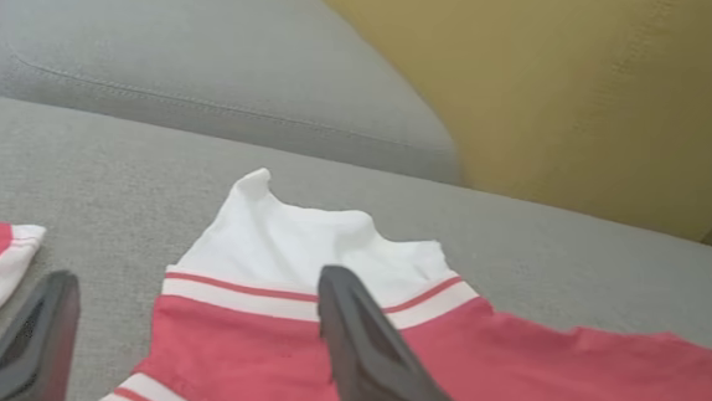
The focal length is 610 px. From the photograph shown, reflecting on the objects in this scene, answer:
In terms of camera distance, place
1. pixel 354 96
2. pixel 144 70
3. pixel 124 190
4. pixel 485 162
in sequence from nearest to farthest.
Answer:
pixel 124 190 < pixel 144 70 < pixel 354 96 < pixel 485 162

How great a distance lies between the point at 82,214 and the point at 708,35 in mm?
643

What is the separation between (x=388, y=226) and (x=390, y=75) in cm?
48.6

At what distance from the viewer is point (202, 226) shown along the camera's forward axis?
0.321m

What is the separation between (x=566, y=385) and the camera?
0.319m

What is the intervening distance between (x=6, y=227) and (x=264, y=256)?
0.124m

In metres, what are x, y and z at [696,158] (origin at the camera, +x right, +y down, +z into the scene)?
(0.369, -0.045, 0.786)

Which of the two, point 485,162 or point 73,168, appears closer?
point 73,168

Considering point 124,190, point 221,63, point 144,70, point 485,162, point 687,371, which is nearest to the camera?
point 124,190

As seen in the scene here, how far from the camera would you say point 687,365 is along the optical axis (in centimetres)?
37.1

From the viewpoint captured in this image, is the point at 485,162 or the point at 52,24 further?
the point at 485,162

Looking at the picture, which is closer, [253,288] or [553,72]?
[253,288]

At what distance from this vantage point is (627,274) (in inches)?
19.25

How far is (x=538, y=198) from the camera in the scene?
2.521 feet

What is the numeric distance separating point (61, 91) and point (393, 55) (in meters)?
0.609

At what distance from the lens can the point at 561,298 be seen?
40.8 cm

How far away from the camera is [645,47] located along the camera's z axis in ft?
2.269

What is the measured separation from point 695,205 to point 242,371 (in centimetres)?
74.1

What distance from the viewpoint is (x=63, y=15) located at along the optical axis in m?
0.600

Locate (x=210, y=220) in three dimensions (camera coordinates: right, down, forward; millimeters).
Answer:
(-80, 11, 331)

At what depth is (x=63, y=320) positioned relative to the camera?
3.35 inches

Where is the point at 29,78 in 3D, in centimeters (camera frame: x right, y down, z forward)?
(-30.3, -11.8, 52.6)
